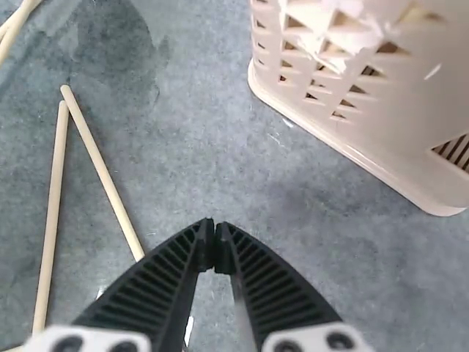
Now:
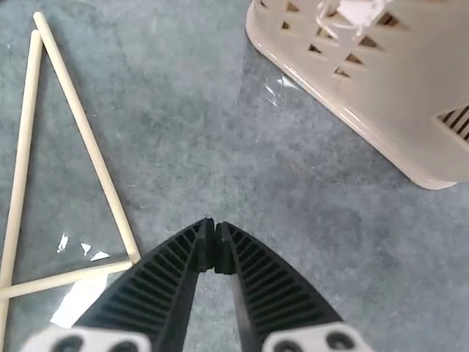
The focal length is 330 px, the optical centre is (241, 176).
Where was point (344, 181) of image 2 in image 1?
[355, 214]
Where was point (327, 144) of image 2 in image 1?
[335, 180]
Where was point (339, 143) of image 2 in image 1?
[346, 178]
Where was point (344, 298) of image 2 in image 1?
[368, 332]
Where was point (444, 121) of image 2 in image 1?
[440, 153]
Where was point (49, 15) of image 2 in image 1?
[74, 86]
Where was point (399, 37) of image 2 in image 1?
[382, 84]
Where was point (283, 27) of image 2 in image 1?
[280, 80]
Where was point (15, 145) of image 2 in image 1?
[46, 204]
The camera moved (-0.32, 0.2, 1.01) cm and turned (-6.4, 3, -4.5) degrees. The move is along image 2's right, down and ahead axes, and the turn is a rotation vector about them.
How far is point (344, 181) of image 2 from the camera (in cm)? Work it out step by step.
Match in image 1: (355, 214)
Lens distortion: small
Without the rotation = (355, 214) rotated by (6.4, -3, 4.5) degrees = (333, 185)
Shift in x = 333 - 344 = -11 px
Pixels from centre = 333 - 241 = 92 px
Depth = (focal length * move right - pixels from centre * move ahead) / shift = (330 * (-0.32) - 92 * 1.01) / (-11) = (-105.6 - 92.92) / (-11) = -198.52 / (-11) = 18.0 cm
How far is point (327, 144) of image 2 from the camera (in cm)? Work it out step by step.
Match in image 1: (335, 180)
Lens distortion: small
Without the rotation = (335, 180) rotated by (6.4, -3, 4.5) degrees = (318, 150)
Shift in x = 318 - 327 = -9 px, too small to triangulate
Estimated depth ~ 17.9 cm
